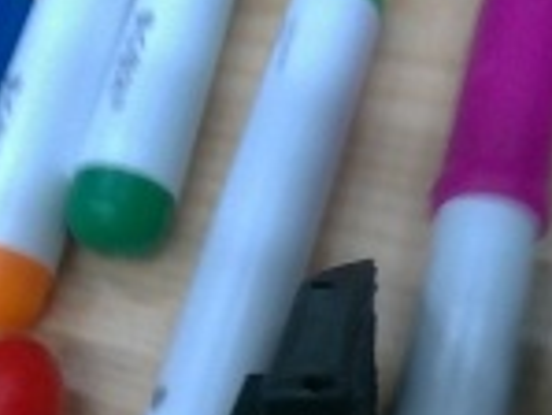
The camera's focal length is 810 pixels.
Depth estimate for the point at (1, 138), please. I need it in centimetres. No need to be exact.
12 centimetres
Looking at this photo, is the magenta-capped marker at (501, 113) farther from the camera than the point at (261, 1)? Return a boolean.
false
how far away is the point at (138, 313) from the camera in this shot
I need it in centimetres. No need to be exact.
12 centimetres
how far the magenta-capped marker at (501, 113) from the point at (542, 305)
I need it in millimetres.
29 millimetres
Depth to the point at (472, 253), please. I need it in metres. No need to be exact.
0.11 metres
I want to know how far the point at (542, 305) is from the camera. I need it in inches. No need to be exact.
4 inches
